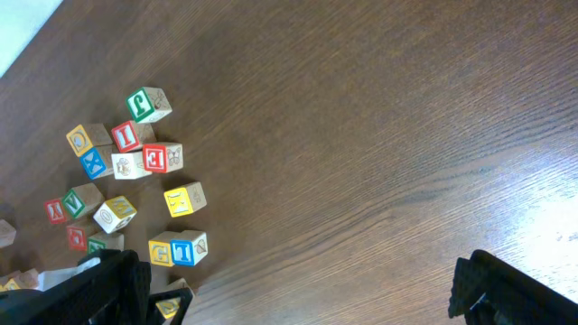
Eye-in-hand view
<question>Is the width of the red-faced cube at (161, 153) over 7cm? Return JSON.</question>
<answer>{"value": false}</answer>
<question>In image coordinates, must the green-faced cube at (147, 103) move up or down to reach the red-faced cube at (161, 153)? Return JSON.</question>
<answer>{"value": "down"}</answer>
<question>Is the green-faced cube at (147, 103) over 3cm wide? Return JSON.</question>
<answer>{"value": true}</answer>
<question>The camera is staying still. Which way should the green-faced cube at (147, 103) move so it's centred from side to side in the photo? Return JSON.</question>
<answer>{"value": "right"}</answer>
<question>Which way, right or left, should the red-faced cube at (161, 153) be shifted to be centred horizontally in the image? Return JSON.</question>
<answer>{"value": "right"}</answer>
